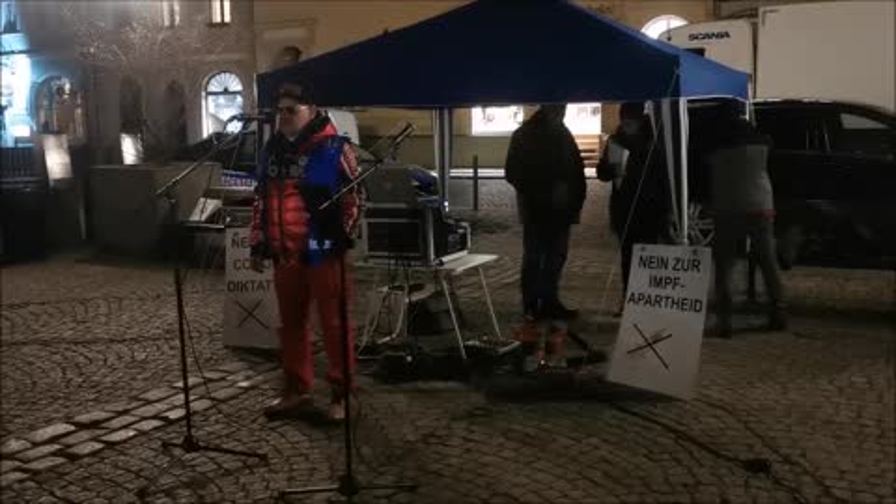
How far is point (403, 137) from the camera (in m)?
5.355
